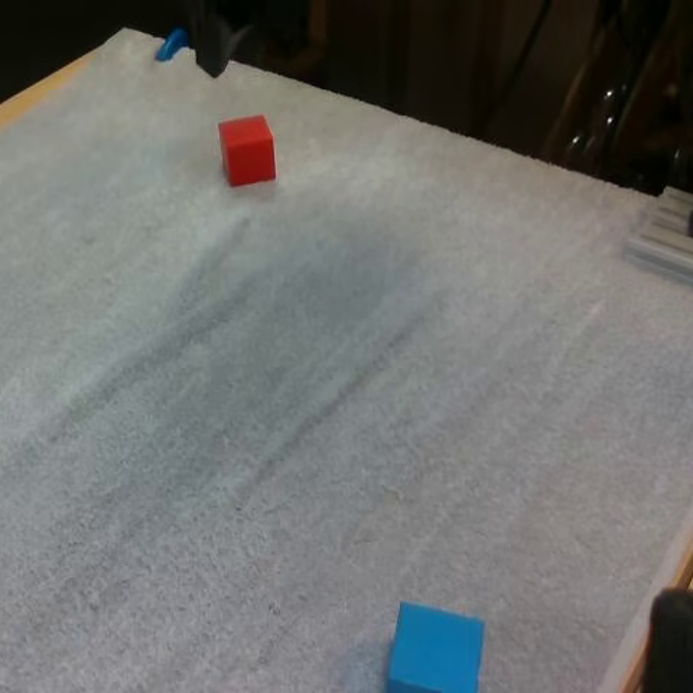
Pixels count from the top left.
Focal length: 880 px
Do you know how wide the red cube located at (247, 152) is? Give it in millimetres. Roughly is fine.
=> 37
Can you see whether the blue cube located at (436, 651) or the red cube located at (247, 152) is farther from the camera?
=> red cube
